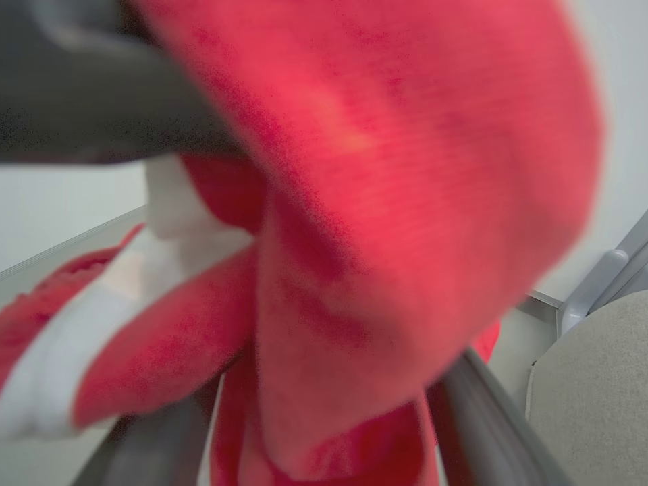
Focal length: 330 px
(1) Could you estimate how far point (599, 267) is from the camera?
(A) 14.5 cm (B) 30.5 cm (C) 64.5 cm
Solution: (C) 64.5 cm
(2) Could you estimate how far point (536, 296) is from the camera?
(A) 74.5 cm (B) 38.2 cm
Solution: (A) 74.5 cm
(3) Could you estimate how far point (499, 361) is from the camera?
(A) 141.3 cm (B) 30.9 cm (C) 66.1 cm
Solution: (C) 66.1 cm
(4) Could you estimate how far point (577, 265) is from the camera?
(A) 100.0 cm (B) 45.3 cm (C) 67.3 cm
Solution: (C) 67.3 cm
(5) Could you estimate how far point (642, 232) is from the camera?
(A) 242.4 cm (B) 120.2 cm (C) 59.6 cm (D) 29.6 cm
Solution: (C) 59.6 cm
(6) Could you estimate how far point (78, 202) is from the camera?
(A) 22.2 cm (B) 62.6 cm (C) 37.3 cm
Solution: (B) 62.6 cm
